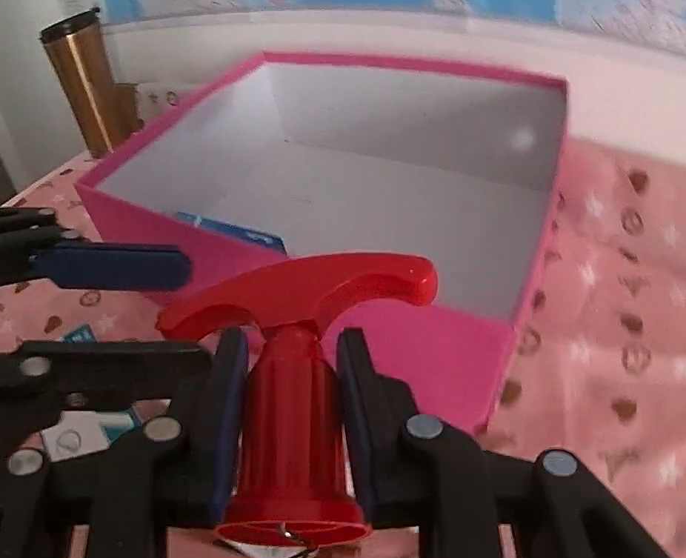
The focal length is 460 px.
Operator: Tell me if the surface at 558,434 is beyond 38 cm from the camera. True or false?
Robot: false
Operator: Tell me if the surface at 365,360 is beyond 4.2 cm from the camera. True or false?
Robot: true
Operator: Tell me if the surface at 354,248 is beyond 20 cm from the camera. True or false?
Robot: true
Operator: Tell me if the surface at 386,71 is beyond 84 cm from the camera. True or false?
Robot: false
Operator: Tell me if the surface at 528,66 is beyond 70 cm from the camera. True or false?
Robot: false
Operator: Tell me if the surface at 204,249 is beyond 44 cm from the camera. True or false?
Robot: false
